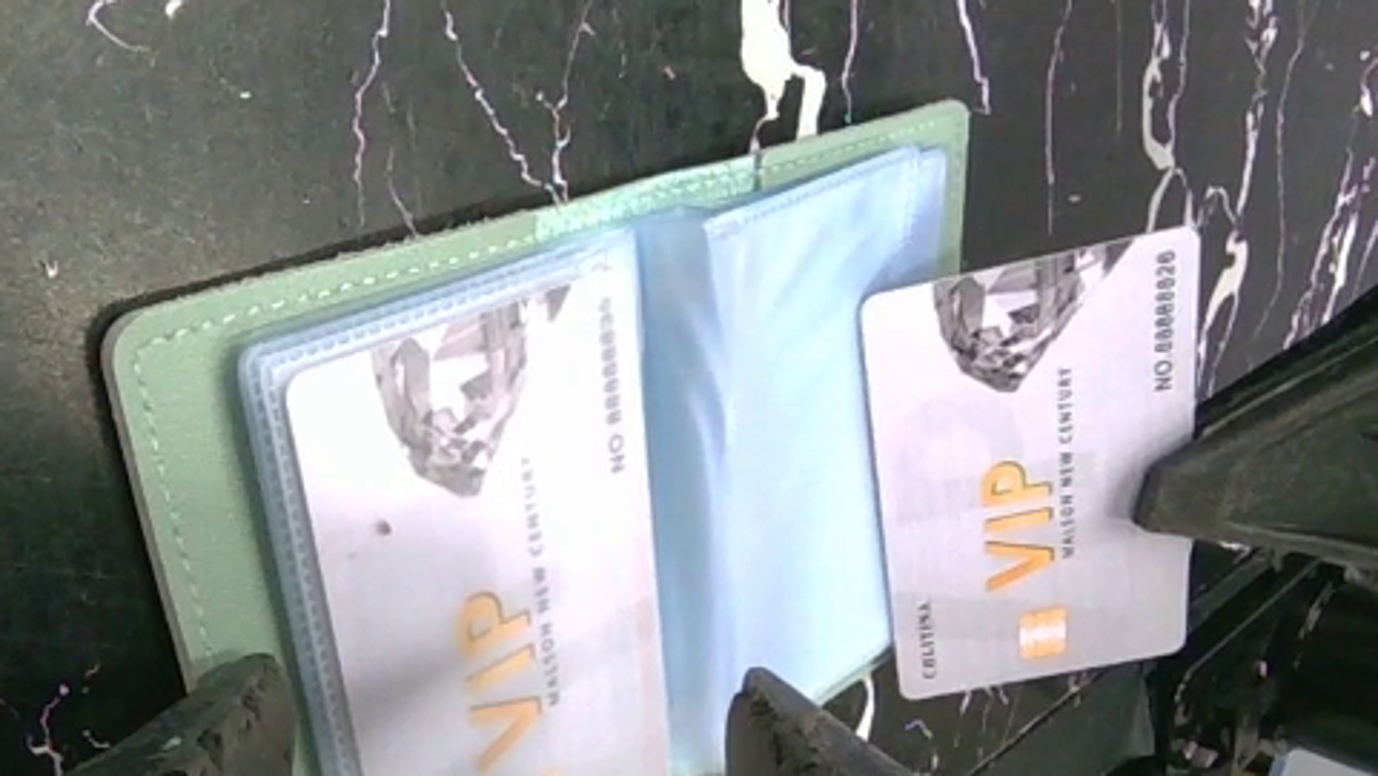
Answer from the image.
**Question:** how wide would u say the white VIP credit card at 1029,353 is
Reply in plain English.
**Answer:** My estimate is 50 mm.

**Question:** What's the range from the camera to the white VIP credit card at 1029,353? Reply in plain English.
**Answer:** Depth: 203 mm.

